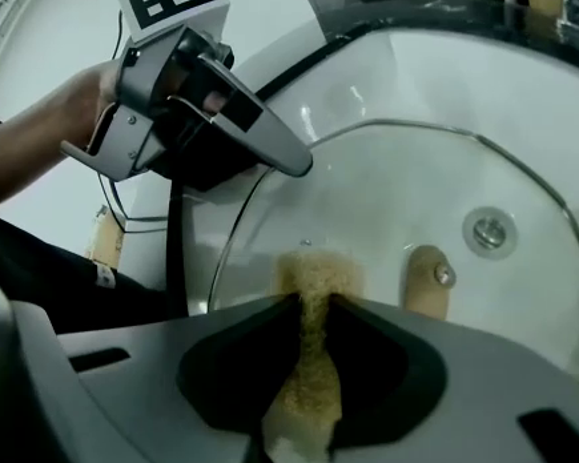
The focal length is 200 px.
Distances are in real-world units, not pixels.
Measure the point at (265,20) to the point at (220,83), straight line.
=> 21 inches.
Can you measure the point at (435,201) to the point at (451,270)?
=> 3 inches.
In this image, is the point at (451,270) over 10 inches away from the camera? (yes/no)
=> No.
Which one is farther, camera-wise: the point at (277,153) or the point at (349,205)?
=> The point at (349,205).
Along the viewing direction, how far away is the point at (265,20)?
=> 15 inches.
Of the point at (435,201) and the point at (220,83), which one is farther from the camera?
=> The point at (435,201).
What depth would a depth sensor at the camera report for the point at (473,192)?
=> 7 inches.
